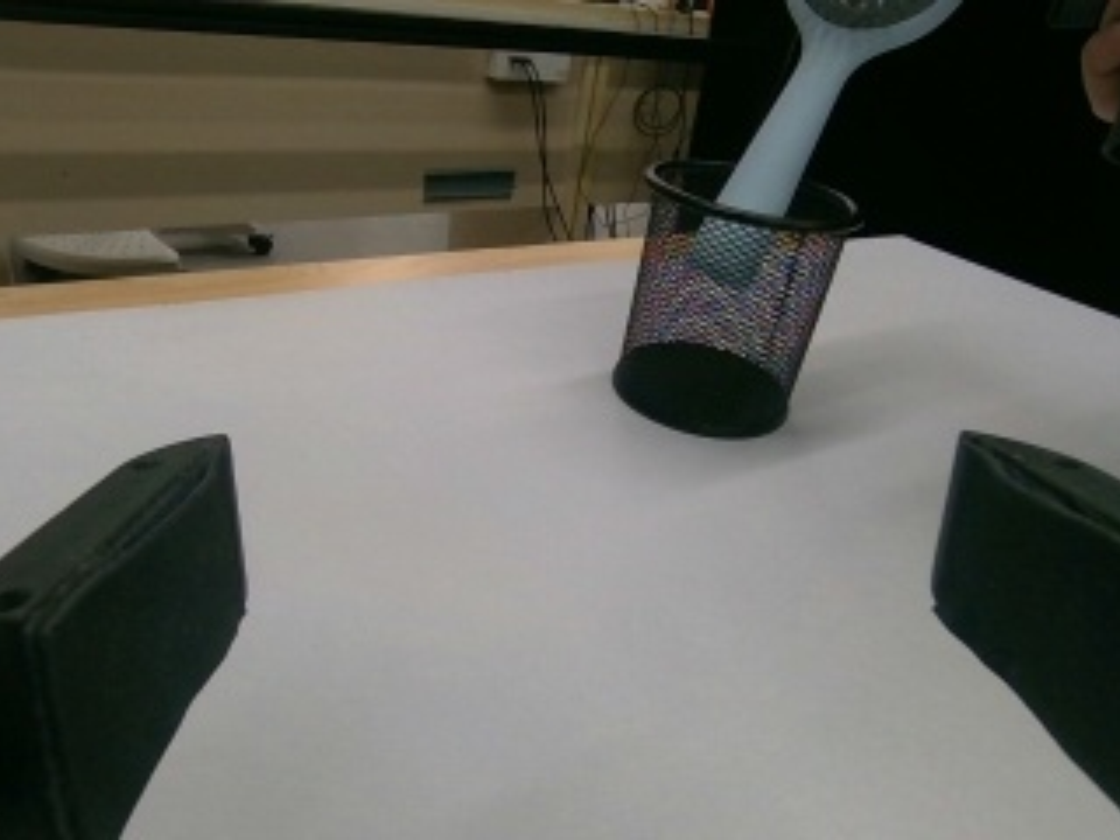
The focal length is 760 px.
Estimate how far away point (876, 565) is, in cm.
26.4
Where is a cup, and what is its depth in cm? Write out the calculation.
Location: (733, 267)
Edges: (701, 431), (749, 216)
Apparent size = sqrt((749 - 701)^2 + (431 - 216)^2) = 220 px
True size ≈ 9.2 cm
Distance from the camera = focal length * true size / apparent size = 760 * 9.2 / 220 = 31.8 cm
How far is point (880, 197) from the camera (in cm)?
118.2
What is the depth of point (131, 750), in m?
0.066
